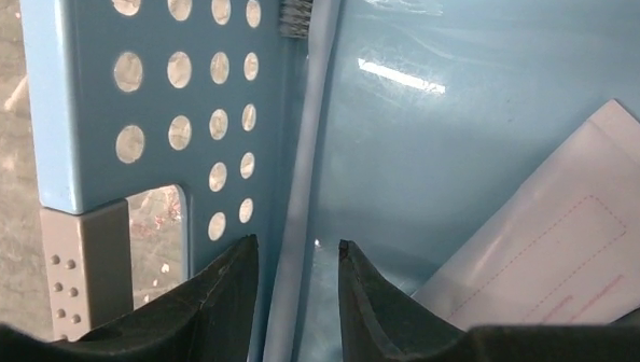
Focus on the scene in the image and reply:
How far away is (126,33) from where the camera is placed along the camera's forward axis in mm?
91

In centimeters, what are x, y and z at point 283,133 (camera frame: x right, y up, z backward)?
(-1.2, 1.6, -15.6)

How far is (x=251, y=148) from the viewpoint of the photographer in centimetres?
14.3

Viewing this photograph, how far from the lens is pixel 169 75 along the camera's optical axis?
10.5 centimetres

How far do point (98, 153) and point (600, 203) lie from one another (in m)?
0.12

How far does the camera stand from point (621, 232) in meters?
0.12

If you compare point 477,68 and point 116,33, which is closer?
point 116,33

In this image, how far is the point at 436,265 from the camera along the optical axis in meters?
0.15

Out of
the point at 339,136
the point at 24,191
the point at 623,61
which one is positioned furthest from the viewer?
the point at 24,191

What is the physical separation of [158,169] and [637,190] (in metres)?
0.12

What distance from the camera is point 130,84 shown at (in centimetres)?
9.5

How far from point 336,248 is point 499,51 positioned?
0.08 meters

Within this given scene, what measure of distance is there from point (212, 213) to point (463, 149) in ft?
0.25

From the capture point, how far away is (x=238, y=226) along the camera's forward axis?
0.14 meters

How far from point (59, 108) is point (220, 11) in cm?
4.9

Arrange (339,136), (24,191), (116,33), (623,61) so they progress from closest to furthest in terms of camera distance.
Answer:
(116,33) < (623,61) < (339,136) < (24,191)

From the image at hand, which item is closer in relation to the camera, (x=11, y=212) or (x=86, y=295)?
(x=86, y=295)

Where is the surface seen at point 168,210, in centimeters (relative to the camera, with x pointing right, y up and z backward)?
(-6.1, -1.2, -18.8)

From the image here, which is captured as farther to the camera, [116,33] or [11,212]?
[11,212]

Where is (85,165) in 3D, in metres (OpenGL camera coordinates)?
(-0.045, 0.003, -0.089)

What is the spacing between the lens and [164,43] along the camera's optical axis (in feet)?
0.33

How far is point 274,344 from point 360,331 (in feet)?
0.32

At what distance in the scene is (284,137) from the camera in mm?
156
